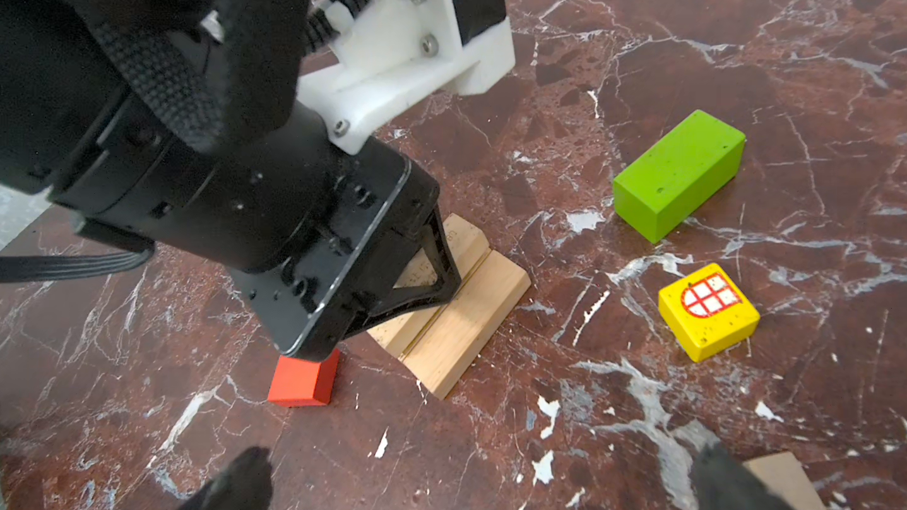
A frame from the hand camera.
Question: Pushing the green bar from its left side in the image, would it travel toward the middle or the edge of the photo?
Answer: the edge

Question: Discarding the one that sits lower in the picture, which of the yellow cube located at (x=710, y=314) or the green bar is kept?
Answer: the green bar

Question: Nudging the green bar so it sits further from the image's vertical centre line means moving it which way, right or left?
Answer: right

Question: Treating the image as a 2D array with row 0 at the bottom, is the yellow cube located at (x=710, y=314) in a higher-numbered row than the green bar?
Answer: no

